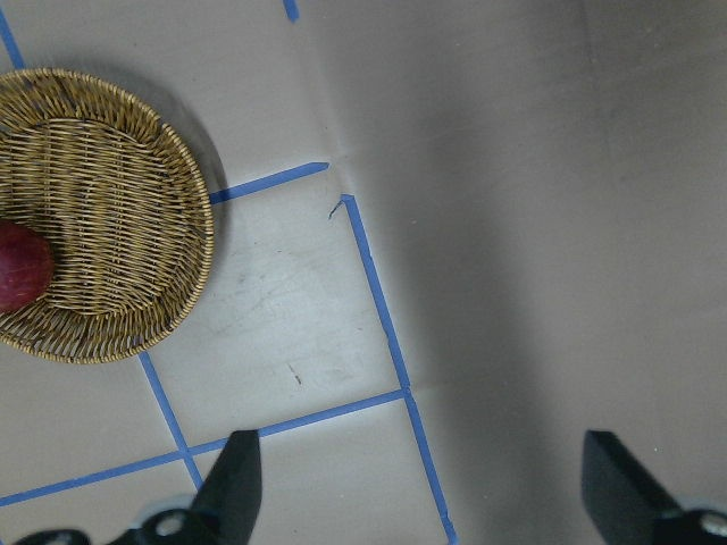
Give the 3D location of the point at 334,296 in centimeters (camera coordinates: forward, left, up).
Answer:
(49.8, 3.2, -2.4)

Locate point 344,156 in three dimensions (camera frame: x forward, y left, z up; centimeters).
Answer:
(46.9, 2.1, 10.3)

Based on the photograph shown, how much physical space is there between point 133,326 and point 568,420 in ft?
1.428

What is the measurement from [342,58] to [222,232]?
0.615ft

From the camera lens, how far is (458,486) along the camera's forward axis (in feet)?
1.792

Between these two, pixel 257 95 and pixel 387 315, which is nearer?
pixel 257 95

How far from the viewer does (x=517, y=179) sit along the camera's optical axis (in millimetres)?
476

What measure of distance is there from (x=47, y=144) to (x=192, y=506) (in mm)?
453

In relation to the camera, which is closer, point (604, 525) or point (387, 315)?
point (604, 525)

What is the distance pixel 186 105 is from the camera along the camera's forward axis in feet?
1.499

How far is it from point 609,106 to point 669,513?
433 millimetres

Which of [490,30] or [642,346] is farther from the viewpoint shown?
[642,346]

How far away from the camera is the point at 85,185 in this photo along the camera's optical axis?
0.468m

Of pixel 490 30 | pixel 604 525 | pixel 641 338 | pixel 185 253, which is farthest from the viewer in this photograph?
pixel 641 338

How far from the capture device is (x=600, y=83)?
1.508ft

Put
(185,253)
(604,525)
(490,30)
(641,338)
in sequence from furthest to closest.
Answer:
(641,338) > (185,253) > (490,30) > (604,525)

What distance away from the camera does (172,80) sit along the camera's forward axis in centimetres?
45.2

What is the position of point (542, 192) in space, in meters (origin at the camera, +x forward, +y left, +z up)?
(0.479, -0.159, 0.072)

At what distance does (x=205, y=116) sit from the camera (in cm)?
45.9

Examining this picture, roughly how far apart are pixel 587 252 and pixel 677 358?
0.479 ft

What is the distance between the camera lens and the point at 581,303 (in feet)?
1.652

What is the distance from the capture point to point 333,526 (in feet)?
1.822

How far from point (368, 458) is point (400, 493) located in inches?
2.09
